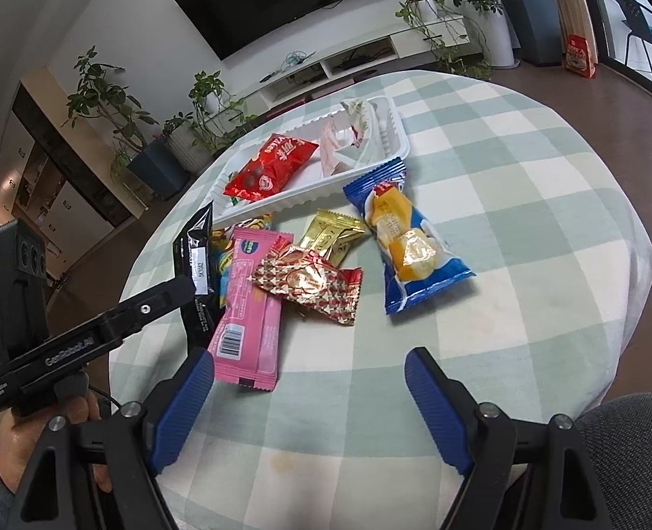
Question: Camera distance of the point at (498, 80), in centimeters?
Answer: 128.7

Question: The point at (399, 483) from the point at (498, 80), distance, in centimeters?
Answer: 200.9

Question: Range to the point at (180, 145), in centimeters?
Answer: 190.6

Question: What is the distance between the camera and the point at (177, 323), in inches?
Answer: 10.8

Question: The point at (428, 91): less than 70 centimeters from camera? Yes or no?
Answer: Yes

